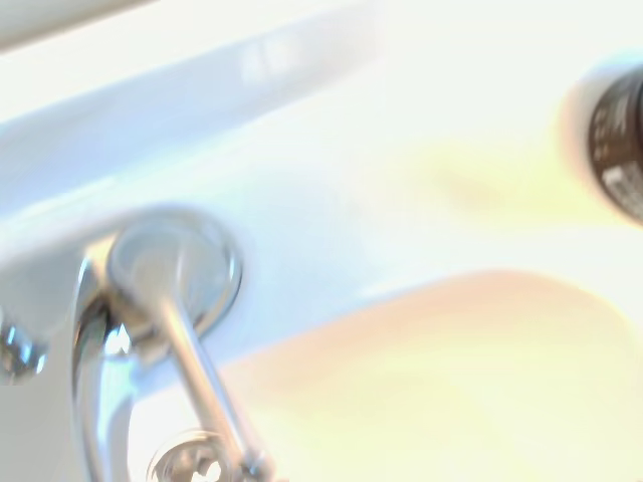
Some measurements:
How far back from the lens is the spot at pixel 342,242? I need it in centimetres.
36.8 centimetres
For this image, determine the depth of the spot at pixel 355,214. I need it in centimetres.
37.2 centimetres
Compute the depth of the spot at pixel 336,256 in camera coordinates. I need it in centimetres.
36.7 centimetres
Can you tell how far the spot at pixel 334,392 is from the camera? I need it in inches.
13.7 inches
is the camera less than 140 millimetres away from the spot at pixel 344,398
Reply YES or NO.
NO
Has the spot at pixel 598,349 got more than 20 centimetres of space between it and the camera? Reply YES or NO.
YES
